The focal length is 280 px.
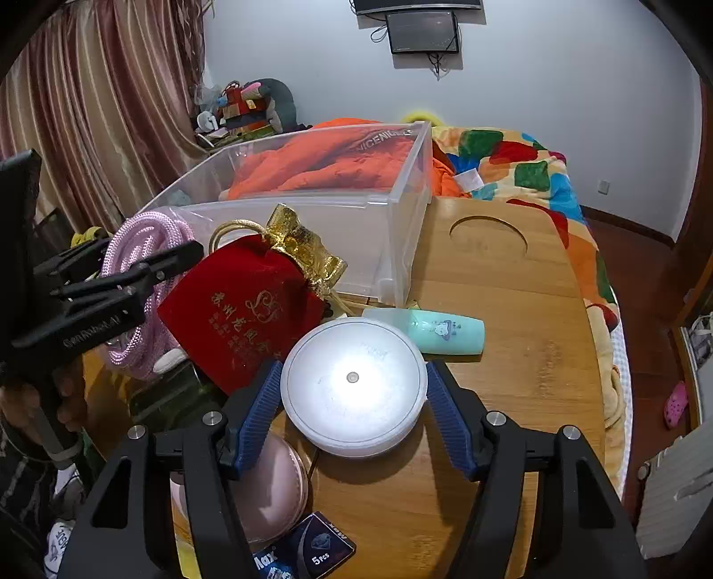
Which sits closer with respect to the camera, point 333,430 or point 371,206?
point 333,430

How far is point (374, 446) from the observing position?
0.307ft

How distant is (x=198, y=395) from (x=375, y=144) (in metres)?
0.253

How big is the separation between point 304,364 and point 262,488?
0.189 feet

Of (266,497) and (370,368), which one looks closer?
(266,497)

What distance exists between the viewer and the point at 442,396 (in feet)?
0.294

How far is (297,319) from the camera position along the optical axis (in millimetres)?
128

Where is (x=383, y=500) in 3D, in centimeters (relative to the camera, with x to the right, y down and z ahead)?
(1.5, 9.4, 10.0)

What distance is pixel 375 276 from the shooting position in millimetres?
161

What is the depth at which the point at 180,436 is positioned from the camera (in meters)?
0.066

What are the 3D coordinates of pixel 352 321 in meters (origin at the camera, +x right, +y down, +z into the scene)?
(0.001, 0.012, 0.129)

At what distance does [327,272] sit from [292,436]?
0.086 meters

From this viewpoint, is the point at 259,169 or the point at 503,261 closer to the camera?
the point at 503,261

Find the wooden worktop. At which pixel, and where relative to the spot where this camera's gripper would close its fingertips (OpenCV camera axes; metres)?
(513, 312), offset (0.103, -0.026, 0.026)

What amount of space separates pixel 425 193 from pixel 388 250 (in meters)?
0.105

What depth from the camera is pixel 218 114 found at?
1496mm

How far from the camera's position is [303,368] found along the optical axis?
0.378 ft

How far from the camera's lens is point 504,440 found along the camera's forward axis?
61mm
